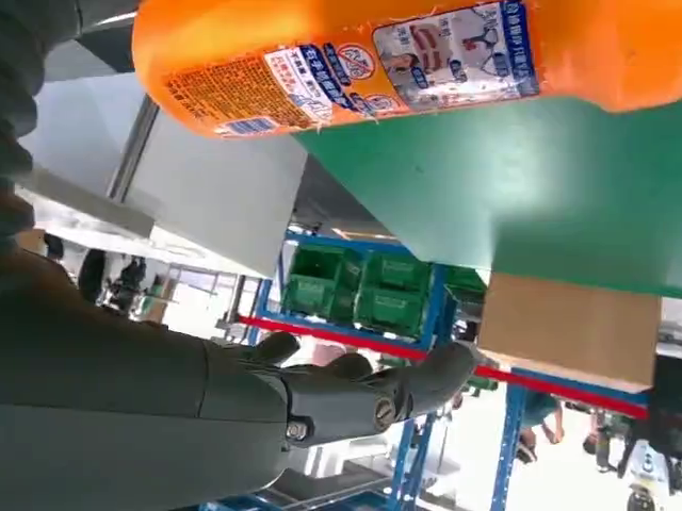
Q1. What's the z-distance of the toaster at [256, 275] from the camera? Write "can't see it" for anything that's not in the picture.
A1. can't see it

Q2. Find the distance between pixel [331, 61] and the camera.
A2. 17.6 centimeters

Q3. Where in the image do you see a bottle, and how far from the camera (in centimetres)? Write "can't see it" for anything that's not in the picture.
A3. [451, 48], 15.5 centimeters

